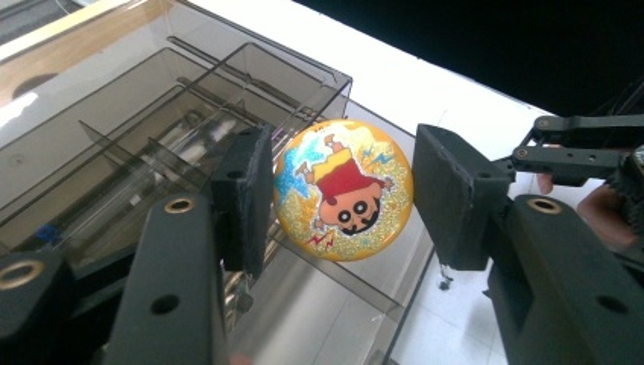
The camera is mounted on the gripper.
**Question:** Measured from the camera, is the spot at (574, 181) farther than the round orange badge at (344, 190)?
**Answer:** yep

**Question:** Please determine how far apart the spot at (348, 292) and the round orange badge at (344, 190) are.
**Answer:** 14 cm

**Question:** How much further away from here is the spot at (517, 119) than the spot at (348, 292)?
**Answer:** 11 cm

